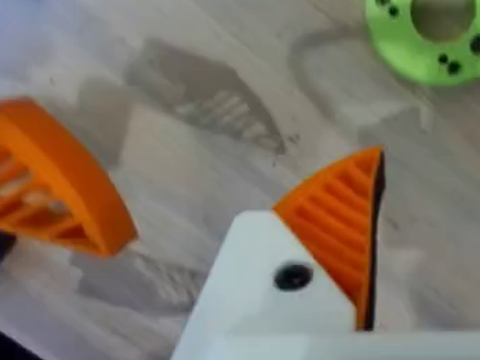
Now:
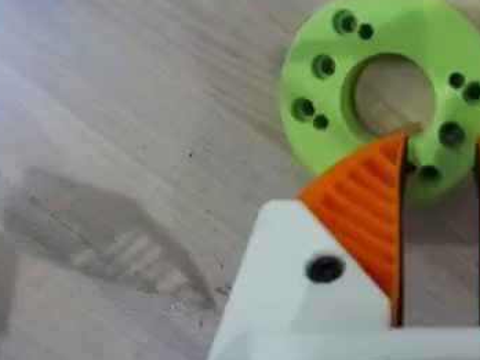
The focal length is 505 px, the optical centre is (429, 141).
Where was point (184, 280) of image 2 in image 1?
[264, 131]
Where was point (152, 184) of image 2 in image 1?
[246, 56]
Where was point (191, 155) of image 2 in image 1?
[278, 36]
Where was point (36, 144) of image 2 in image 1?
[156, 18]
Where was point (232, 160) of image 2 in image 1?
[310, 42]
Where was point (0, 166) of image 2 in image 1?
[125, 33]
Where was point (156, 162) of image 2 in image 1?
[251, 39]
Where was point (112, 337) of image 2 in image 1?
[203, 172]
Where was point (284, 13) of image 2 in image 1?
out of view
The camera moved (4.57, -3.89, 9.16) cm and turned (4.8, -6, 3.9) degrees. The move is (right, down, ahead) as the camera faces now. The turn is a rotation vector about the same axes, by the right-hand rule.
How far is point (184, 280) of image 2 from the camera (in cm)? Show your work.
Match in image 1: (264, 131)
Lens distortion: small
Corrected for the turn = (264, 131) rotated by (-4.8, 6, -3.9) degrees = (322, 182)
Parallax in x = 322 - 184 = 138 px
Pixels from centre = 322 - 429 = -107 px
Depth = (focal length * move right - pixels from centre * move ahead) / parallax = (505 * 4.57 - (-107) * 9.16) / 138 = (2307.85 - (-980.12)) / 138 = 3287.97 / 138 = 23.8 cm
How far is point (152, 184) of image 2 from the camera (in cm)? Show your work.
Match in image 1: (246, 56)
Lens distortion: small
Corrected for the turn = (246, 56) rotated by (-4.8, 6, -3.9) degrees = (302, 111)
Parallax in x = 302 - 152 = 150 px
Pixels from centre = 302 - 429 = -127 px
Depth = (focal length * move right - pixels from centre * move ahead) / parallax = (505 * 4.57 - (-127) * 9.16) / 150 = (2307.85 - (-1163.32)) / 150 = 3471.17 / 150 = 23.1 cm
